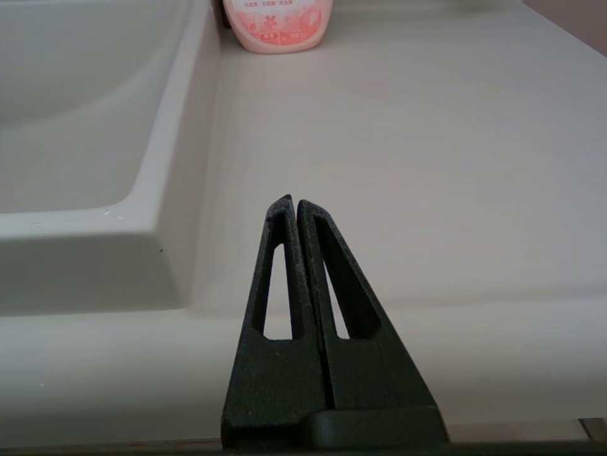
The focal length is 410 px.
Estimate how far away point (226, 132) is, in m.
0.318
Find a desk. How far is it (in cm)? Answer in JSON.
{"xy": [432, 159], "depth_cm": 28.5}
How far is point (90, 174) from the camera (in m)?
0.359
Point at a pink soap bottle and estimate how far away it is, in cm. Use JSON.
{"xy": [277, 22], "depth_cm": 38.5}
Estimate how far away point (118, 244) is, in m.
0.173
